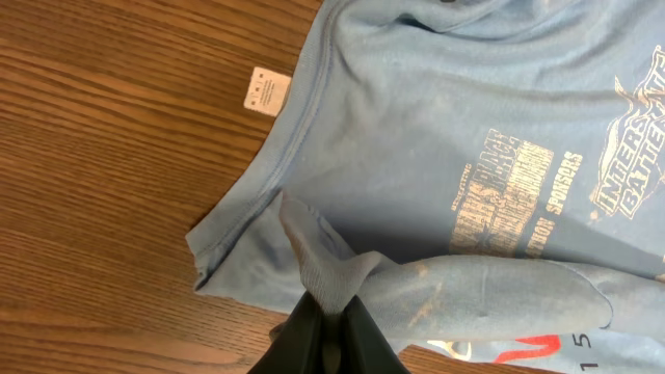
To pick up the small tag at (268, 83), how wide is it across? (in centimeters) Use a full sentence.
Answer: The real-world width of the small tag at (268, 83) is close to 2.3 centimeters.
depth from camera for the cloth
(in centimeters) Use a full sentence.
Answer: The camera sees the cloth at a depth of 22.4 centimeters.
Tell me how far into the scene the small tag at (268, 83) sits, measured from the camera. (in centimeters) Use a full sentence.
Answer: Seen from the camera, the small tag at (268, 83) lies at a depth of 21.2 centimeters.
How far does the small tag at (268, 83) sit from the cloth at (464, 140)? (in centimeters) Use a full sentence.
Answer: Measured in 3D, the distance from the cloth at (464, 140) to the small tag at (268, 83) is 13.3 centimeters.
